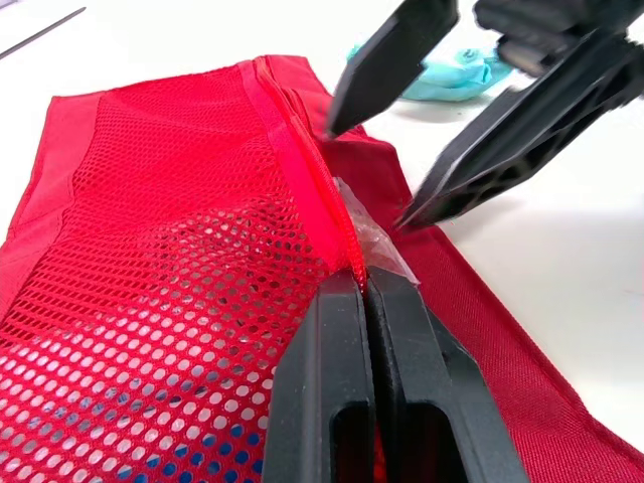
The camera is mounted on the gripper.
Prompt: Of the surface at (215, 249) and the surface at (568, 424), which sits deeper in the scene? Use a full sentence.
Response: Of the pair the surface at (215, 249) and the surface at (568, 424), the one farther out is the surface at (215, 249).

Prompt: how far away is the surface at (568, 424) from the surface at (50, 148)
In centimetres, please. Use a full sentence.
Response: A straight line from the surface at (50, 148) to the surface at (568, 424) would be 26.9 centimetres long.

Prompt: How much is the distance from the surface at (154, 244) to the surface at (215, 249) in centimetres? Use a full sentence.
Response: The real-world distance between the surface at (154, 244) and the surface at (215, 249) is approximately 2.8 centimetres.

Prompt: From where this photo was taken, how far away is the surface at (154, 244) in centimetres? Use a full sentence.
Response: The z-distance from the camera to the surface at (154, 244) is 15.1 centimetres.

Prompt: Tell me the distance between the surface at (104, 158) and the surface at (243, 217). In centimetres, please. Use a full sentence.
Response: distance from the surface at (104, 158) to the surface at (243, 217) is roughly 10.2 centimetres

